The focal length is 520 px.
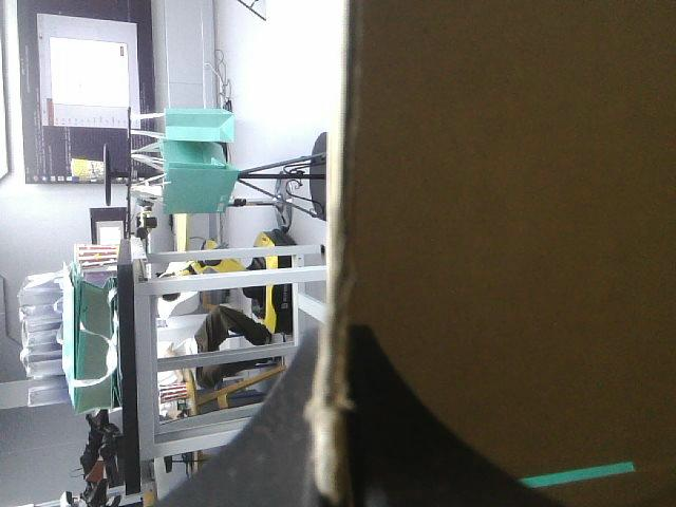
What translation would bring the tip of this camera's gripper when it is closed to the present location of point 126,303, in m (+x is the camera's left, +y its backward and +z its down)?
(0.596, -1.383, 0.187)

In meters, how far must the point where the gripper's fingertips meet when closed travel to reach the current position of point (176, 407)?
3.095

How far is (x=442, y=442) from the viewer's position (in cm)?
7.3

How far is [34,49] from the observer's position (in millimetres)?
4486

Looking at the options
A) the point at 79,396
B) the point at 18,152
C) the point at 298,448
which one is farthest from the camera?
the point at 18,152

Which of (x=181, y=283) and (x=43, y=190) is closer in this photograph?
(x=181, y=283)

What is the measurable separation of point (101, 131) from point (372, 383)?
5116 mm

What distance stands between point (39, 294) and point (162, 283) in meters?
0.511

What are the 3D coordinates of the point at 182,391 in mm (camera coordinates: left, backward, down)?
(856, -2966, 926)

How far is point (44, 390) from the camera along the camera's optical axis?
1816 mm

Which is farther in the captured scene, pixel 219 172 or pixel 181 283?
pixel 219 172

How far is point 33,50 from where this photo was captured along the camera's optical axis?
4.483 meters

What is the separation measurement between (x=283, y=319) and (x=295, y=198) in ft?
2.428

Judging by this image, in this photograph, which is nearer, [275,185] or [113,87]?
[275,185]

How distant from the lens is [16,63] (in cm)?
446.5

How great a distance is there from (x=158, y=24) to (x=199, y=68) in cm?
49.8

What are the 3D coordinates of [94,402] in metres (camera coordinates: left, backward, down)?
(0.739, -1.629, 0.543)

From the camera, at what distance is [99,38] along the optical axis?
4636 mm

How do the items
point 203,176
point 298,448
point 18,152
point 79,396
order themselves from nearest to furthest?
point 298,448
point 79,396
point 203,176
point 18,152

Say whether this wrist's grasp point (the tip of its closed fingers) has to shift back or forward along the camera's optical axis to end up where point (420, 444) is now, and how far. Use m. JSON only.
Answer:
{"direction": "back", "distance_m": 0.048}

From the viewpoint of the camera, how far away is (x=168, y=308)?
13.974 feet

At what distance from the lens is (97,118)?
15.284 feet

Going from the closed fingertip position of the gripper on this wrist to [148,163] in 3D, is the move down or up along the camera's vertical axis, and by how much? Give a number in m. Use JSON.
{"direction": "up", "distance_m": 0.339}

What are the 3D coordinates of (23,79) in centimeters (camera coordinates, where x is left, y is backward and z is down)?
(262.4, -446.9, -125.4)

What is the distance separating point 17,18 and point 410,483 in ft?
17.905

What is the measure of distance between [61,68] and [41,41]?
0.258 m

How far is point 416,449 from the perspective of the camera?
0.231 feet
